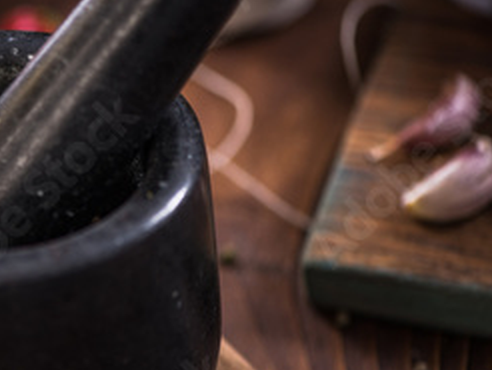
**Question:** Figure out whether the garlic clove at pixel x=439, y=121 or the point at x=133, y=235 is nearer the camera.
**Answer:** The point at x=133, y=235

**Question:** Report the depth value at the stone pestle at pixel x=93, y=91.
**Answer:** 43.4 centimetres

**Question:** Between the stone pestle at pixel x=93, y=91 and the point at x=133, y=235, what's the distance?
**Answer:** 4.1 centimetres

